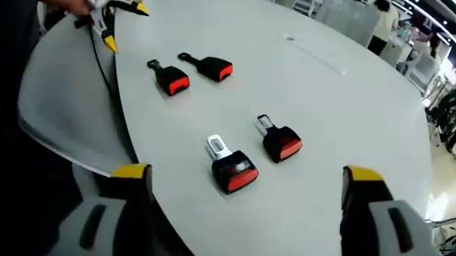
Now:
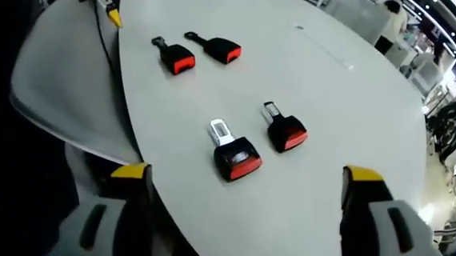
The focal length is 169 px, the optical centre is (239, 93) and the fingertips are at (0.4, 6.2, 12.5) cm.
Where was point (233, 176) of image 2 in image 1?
[231, 188]
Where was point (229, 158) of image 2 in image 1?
[226, 171]
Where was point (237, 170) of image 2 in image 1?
[234, 181]
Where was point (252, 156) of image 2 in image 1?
[248, 168]
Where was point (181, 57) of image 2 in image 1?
[175, 78]
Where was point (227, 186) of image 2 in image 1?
[227, 198]
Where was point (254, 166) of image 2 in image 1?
[251, 177]
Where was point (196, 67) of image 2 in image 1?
[190, 87]
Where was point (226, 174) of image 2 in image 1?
[225, 187]
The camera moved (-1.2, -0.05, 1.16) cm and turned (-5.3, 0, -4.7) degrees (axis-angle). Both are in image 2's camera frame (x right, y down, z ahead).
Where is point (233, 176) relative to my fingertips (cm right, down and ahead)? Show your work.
Same point in image 1: (231, 188)
Lens distortion: too large to triangulate
Estimated depth ≈ 18.6 cm
Right of the camera ≈ -0.8 cm
Down from the camera ≈ 10.0 cm
From the fingertips = (right, down, depth) - fingertips = (-0.8, 10.0, 18.6) - (0.4, 6.2, 12.5) = (-1.2, 3.8, 6.1) cm
Between the fingers? no
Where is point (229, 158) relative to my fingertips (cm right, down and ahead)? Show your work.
Same point in image 1: (226, 171)
Lens distortion: small
With the camera's turn undone = (226, 171) rotated by (5.3, 0, 4.7) degrees = (221, 152)
Disparity in x = 221 - 229 = -8 px, too small to triangulate
Estimated depth ≈ 19.1 cm
Right of the camera ≈ -1.3 cm
Down from the camera ≈ 7.8 cm
From the fingertips = (right, down, depth) - fingertips = (-1.3, 7.8, 19.1) - (0.4, 6.2, 12.5) = (-1.7, 1.6, 6.6) cm
Between the fingers? no
